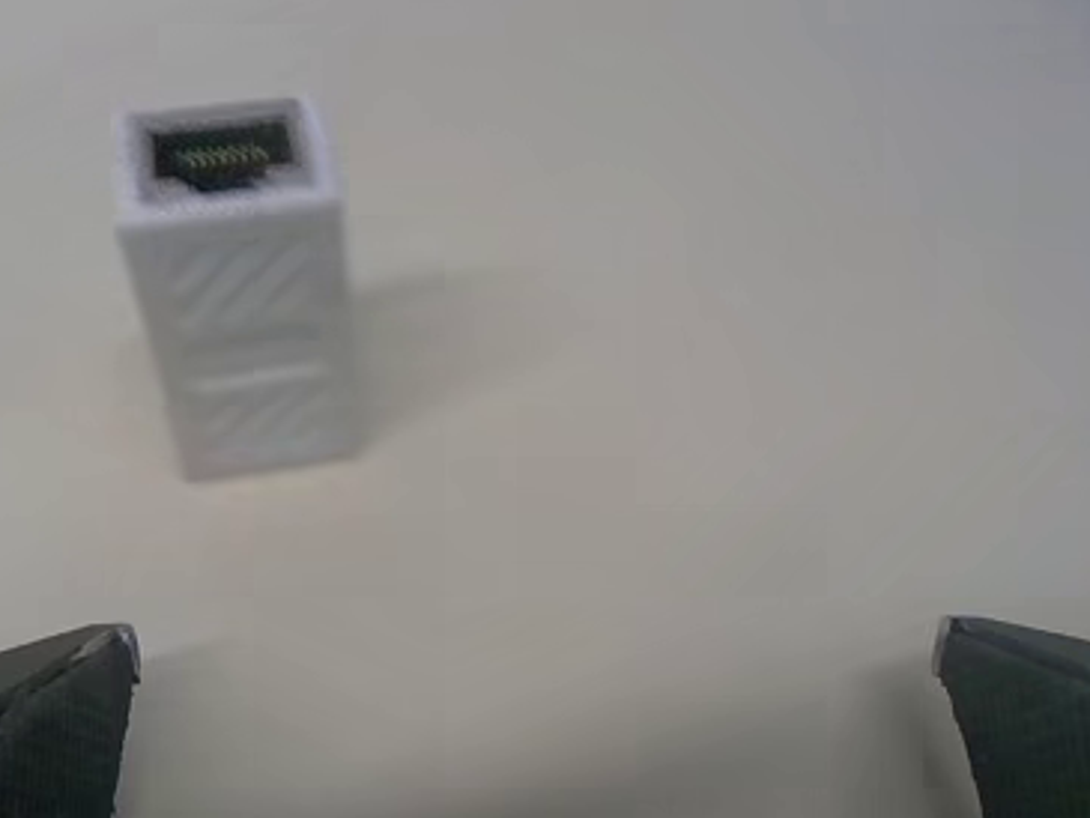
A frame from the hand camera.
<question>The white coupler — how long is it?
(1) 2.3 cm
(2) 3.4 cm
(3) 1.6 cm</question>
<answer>(2) 3.4 cm</answer>
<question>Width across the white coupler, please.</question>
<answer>1.8 cm</answer>
